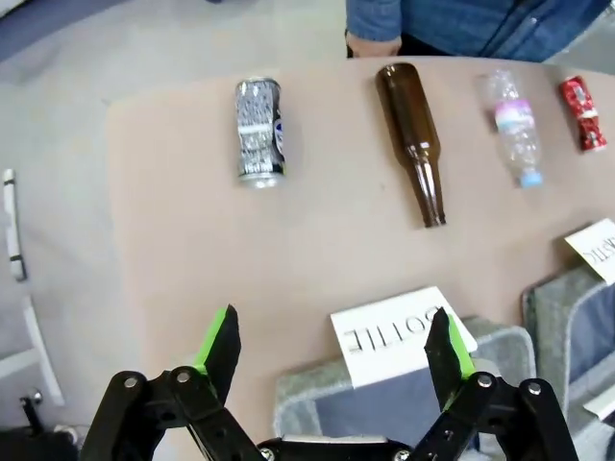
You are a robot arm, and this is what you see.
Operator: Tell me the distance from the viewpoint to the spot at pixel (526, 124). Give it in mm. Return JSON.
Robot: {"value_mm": 369}
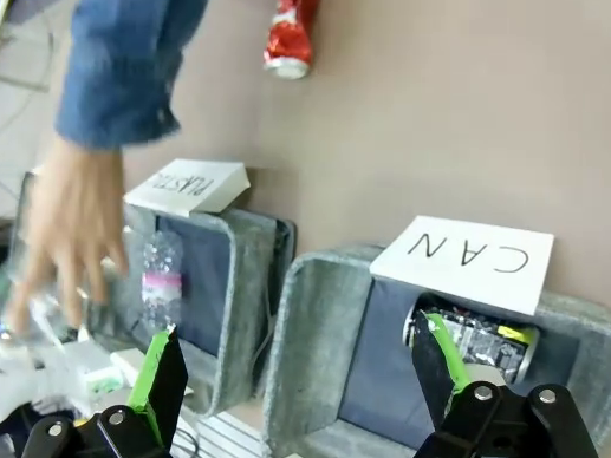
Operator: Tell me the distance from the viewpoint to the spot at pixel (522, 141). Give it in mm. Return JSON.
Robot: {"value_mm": 313}
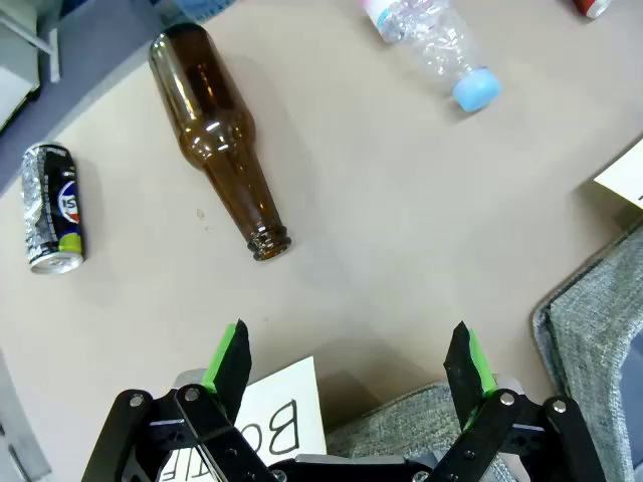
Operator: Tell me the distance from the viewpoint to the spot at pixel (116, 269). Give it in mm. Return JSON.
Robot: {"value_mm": 227}
